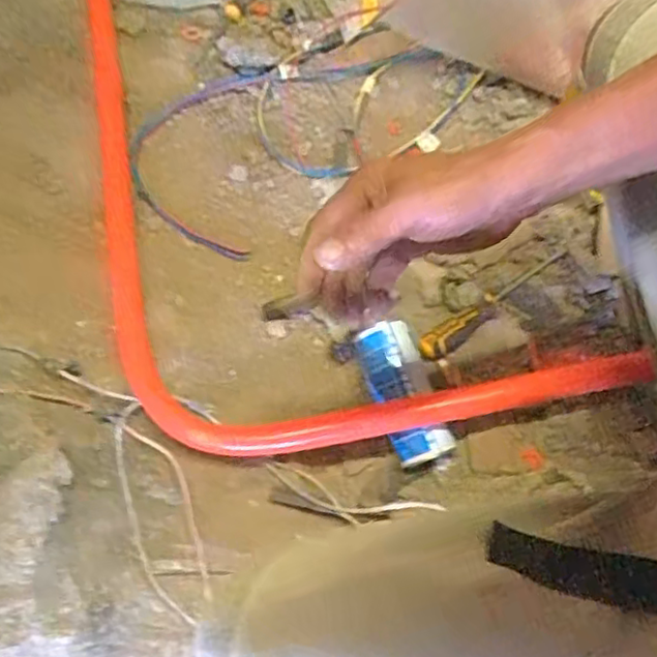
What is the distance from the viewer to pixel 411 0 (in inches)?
41.32

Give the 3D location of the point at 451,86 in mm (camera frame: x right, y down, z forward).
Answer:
(179, -351, 983)

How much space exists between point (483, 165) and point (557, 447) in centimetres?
46.8

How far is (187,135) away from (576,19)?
1.816 ft

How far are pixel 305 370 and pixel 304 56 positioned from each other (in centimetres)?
49.1

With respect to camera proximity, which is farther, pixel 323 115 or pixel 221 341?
pixel 323 115

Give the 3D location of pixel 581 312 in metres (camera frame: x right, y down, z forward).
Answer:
(0.309, -0.019, 0.825)

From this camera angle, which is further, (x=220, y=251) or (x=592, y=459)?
(x=220, y=251)

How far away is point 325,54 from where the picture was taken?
100.9 centimetres

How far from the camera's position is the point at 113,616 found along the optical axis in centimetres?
65.2

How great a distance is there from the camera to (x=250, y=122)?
0.958 metres

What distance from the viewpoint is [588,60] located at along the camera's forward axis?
0.504 metres

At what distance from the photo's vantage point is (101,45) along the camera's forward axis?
953 mm

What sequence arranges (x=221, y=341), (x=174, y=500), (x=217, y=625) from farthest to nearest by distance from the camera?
1. (x=221, y=341)
2. (x=174, y=500)
3. (x=217, y=625)

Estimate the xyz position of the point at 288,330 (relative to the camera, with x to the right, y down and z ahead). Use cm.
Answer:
(-4.9, 0.3, 83.3)

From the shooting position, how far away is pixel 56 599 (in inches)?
25.07

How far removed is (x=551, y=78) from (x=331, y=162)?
0.327 meters

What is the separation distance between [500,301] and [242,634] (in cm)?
56.4

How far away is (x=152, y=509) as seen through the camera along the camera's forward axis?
2.303 ft

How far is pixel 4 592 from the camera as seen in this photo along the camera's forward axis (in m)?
0.618

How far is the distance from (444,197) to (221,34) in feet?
2.493

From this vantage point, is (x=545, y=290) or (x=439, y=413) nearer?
(x=439, y=413)

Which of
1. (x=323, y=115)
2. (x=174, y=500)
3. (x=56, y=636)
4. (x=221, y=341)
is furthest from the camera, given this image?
(x=323, y=115)
